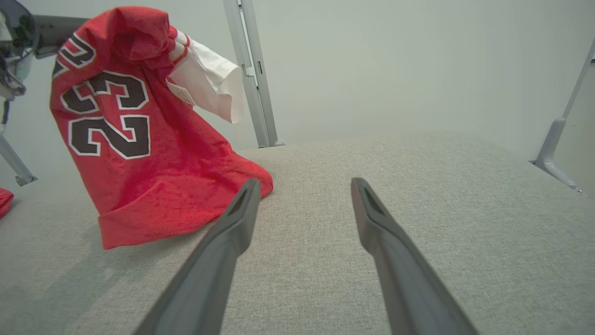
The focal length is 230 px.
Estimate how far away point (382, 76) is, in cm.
69.1
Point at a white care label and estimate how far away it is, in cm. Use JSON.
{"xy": [180, 92], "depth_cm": 24.4}
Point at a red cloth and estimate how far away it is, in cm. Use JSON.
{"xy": [164, 171], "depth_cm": 25.8}
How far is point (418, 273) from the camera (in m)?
0.064
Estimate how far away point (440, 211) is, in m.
0.263
